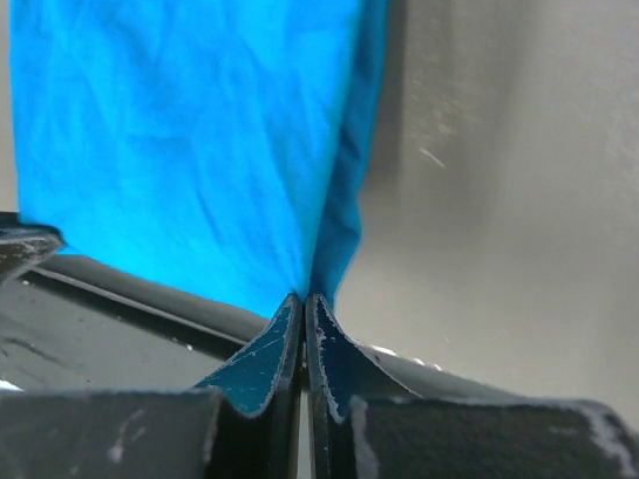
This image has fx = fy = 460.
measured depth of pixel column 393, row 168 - 17.5 cm.
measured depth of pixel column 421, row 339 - 19.8 cm.
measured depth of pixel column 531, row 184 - 15.6 cm.
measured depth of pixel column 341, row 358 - 9.0 cm.
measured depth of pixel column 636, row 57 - 13.1 cm.
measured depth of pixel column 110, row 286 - 30.0 cm.
